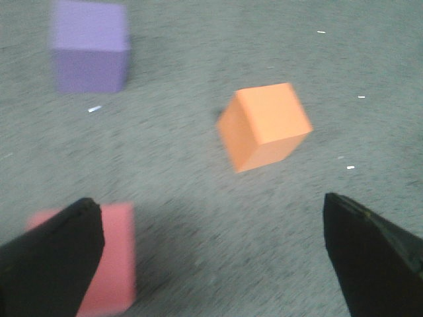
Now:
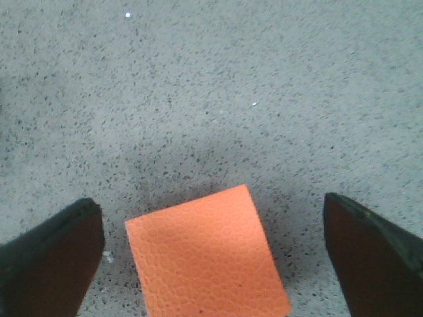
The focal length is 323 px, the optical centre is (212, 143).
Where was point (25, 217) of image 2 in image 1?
[150, 108]
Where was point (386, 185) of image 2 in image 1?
[337, 112]
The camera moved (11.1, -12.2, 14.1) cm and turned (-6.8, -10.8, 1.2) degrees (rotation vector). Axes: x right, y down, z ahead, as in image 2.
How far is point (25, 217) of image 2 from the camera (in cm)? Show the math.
Match in image 1: (150, 108)
Lens distortion: small
Corrected for the turn = (150, 108) rotated by (6.8, 10.8, -1.2) degrees = (210, 70)
Disparity in x = 210 - 25 = 185 px
Pixels from centre = 210 - 212 = -2 px
Depth = (focal length * move right - pixels from centre * move ahead) / disparity = (323 * 11.1 - (-2) * 14.1) / 185 = (3585.3 - (-28.2)) / 185 = 3613.5 / 185 = 19.5 cm
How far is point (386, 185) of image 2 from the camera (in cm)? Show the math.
Match in image 1: (337, 112)
Lens distortion: small
Corrected for the turn = (337, 112) rotated by (6.8, 10.8, -1.2) degrees = (416, 64)
Disparity in y = 64 - 185 = -121 px
Pixels from centre = 64 - 143 = -79 px
Depth = (focal length * move down - pixels from centre * move ahead) / disparity = (323 * (-12.2) - (-79) * 14.1) / (-121) = (-3940.6 - (-1113.9)) / (-121) = -2826.7 / (-121) = 23.4 cm
